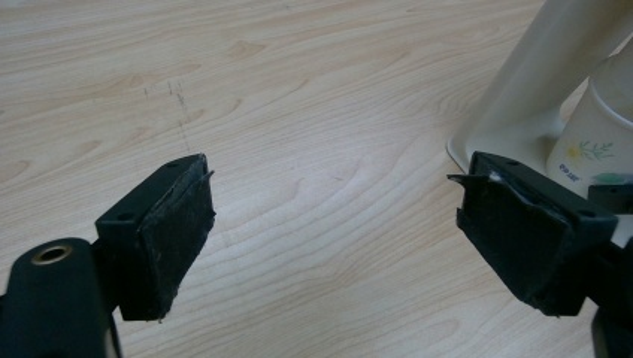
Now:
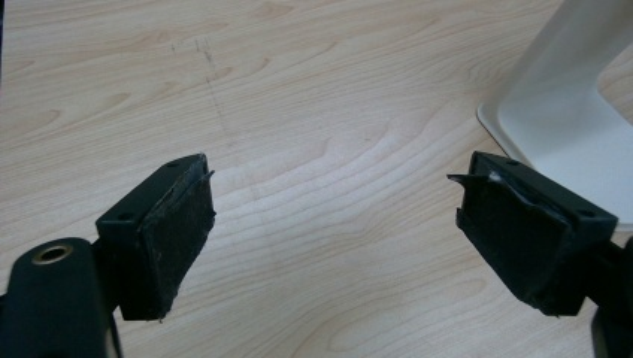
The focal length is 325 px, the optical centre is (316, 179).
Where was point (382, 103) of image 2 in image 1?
[354, 140]
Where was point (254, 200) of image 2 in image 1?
[226, 247]
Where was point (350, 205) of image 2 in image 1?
[322, 248]
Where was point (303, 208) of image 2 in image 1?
[275, 253]
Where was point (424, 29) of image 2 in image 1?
[394, 62]
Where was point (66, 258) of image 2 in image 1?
on the gripper
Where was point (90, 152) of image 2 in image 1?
[59, 204]
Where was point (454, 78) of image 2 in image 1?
[424, 111]
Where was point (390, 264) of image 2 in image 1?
[362, 309]
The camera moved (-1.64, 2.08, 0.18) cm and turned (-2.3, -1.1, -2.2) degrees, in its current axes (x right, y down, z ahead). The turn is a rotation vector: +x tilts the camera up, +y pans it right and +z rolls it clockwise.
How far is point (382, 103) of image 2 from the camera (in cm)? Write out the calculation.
Same point in image 1: (354, 140)
Lens distortion: small
Without the rotation = (354, 140) rotated by (2.3, 1.1, 2.2) degrees = (362, 128)
Shift in y = 128 − 103 = 25 px
Pixels from centre = 128 − 179 = -51 px
Depth = (focal length × move down − pixels from centre × move ahead) ÷ shift = (325 × 2.08 − (-51) × 0.18) ÷ 25 = (676 − (-9.18)) ÷ 25 = 685.18 ÷ 25 = 27.4 cm
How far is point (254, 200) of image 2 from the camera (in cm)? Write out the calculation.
Same point in image 1: (226, 247)
Lens distortion: small
Without the rotation = (226, 247) rotated by (2.3, 1.1, 2.2) degrees = (231, 230)
Shift in y = 230 − 200 = 30 px
Pixels from centre = 230 − 179 = 51 px
Depth = (focal length × move down − pixels from centre × move ahead) ÷ shift = (325 × 2.08 − 51 × 0.18) ÷ 30 = (676 − 9.18) ÷ 30 = 666.82 ÷ 30 = 22.2 cm
